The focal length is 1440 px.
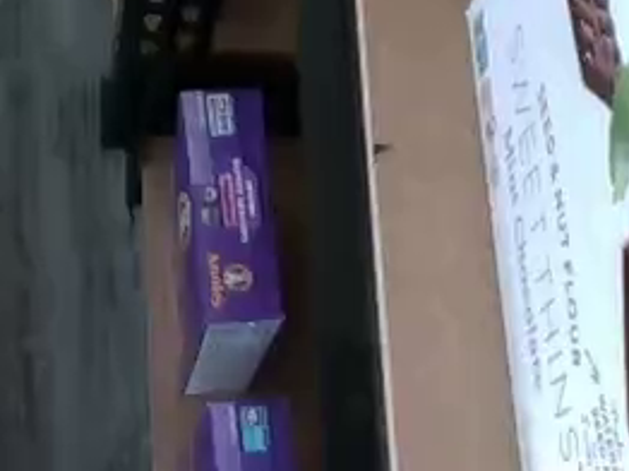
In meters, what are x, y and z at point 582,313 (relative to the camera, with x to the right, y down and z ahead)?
(0.052, 0.015, 0.281)

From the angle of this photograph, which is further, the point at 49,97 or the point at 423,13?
the point at 49,97

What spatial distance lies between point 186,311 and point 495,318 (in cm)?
54.1

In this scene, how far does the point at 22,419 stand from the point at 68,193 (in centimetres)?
17.3

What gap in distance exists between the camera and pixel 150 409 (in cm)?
103.2

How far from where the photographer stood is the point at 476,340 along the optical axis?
13.08 inches

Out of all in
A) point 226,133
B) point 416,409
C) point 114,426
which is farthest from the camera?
point 114,426

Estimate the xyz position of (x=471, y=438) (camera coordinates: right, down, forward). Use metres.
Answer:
(0.036, 0.046, 0.324)

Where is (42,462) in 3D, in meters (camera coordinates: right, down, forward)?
(-0.190, 0.158, 1.006)

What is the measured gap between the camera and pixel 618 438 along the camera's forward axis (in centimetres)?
26.5

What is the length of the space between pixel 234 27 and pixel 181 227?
0.235 m

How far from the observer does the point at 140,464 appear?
1018 mm

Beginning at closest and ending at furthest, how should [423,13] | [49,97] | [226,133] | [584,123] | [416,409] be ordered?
[584,123] < [416,409] < [423,13] < [226,133] < [49,97]

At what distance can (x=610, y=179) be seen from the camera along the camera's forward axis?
0.264 m

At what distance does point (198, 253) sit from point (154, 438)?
0.672ft

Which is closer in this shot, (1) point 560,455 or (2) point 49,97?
(1) point 560,455

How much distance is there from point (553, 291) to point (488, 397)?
0.137 feet

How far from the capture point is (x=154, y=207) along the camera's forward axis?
1.026 m

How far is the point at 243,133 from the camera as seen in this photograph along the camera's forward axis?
0.819 metres

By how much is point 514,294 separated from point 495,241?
21mm

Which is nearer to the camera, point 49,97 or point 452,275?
point 452,275

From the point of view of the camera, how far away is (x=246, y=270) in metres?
0.793

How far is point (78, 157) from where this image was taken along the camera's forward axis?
108.7 centimetres
